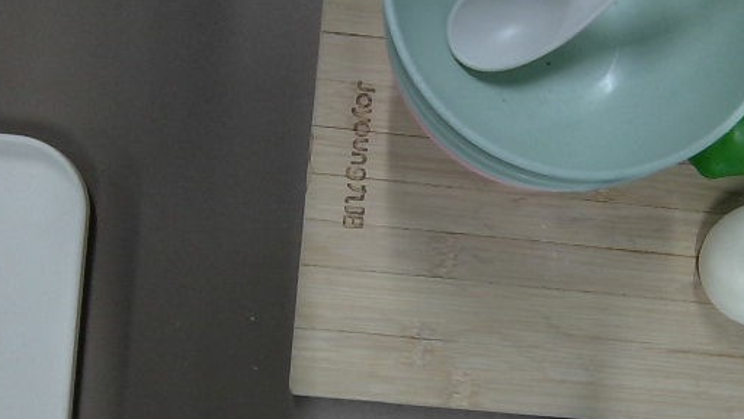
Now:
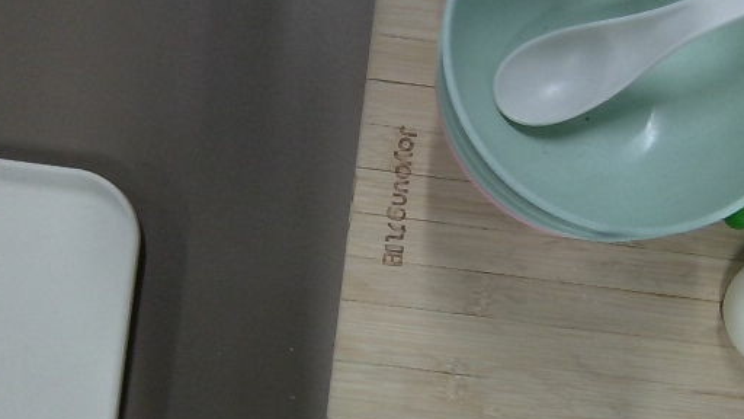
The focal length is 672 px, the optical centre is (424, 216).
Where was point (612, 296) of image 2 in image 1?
[583, 253]
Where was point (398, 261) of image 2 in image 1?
[359, 223]
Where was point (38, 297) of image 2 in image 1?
out of view
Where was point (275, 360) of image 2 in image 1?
[235, 329]
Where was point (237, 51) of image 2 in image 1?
[184, 6]
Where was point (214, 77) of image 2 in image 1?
[160, 35]
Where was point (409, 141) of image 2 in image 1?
[367, 97]
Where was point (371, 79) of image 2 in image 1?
[325, 32]
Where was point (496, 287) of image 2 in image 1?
[462, 247]
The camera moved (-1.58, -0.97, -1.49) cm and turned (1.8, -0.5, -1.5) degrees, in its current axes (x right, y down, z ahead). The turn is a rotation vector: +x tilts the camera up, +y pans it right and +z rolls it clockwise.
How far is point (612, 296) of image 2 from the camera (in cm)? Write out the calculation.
In image 1: (583, 253)
Lens distortion: small
Corrected for the turn = (583, 253) rotated by (-1.8, 0.5, 1.5) degrees = (588, 279)
Shift in x = 588 - 612 = -24 px
Pixels from centre = 588 - 424 = 164 px
Depth = (focal length · move right - pixels from centre · move ahead) / shift = (672 · (-1.58) - 164 · (-1.49)) / (-24) = (-1061.76 - (-244.36)) / (-24) = -817.4 / (-24) = 34.1 cm
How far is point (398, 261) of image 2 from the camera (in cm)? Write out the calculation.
In image 1: (359, 223)
Lens distortion: small
Corrected for the turn = (359, 223) rotated by (-1.8, 0.5, 1.5) degrees = (364, 242)
Shift in x = 364 - 398 = -34 px
Pixels from centre = 364 - 424 = -60 px
Depth = (focal length · move right - pixels from centre · move ahead) / shift = (672 · (-1.58) - (-60) · (-1.49)) / (-34) = (-1061.76 - 89.4) / (-34) = -1151.16 / (-34) = 33.9 cm
